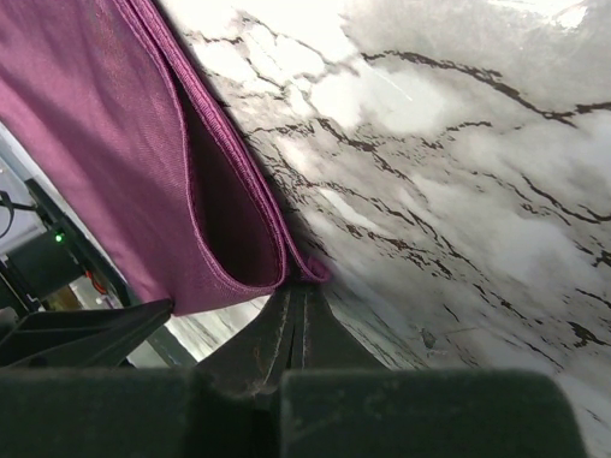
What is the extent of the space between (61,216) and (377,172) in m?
0.509

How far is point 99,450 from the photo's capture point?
0.031 metres

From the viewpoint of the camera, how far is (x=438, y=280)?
0.103 meters

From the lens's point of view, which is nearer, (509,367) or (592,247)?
(592,247)

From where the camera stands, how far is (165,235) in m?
0.220

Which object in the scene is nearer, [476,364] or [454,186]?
[454,186]

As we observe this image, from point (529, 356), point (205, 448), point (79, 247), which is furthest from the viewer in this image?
point (79, 247)

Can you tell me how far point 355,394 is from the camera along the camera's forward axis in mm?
33

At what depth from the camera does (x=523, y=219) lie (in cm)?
7.7

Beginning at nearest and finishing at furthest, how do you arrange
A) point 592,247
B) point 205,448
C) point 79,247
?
point 205,448 → point 592,247 → point 79,247

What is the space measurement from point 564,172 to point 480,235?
0.022 m

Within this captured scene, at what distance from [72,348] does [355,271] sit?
0.581 ft

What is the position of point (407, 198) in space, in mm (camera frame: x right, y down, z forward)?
(21, -6, 96)

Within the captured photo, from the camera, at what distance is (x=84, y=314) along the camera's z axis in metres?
0.276

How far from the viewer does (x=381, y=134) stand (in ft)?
0.299

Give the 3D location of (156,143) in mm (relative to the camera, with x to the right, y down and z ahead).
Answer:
(-52, -30, 167)

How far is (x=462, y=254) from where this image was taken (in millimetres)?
93

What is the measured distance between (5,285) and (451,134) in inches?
20.31

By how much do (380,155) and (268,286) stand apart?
7.0 centimetres

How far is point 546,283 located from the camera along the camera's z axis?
81 millimetres

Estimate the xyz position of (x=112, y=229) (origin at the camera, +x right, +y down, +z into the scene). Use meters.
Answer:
(-0.116, 0.000, 0.287)

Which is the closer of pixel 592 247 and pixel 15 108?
pixel 592 247

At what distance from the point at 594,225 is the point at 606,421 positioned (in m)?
0.045
